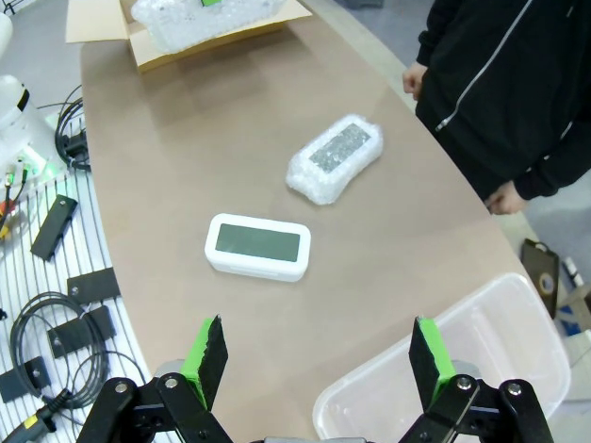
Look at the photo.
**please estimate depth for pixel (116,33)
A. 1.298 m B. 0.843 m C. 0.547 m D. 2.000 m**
C.

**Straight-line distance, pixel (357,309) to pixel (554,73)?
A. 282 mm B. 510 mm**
B.

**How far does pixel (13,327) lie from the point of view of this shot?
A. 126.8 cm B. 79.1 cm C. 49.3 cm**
C.

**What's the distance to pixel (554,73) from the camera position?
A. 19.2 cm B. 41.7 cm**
B.

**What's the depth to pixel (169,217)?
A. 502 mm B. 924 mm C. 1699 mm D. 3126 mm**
A.

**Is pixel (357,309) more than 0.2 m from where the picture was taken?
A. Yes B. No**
A.

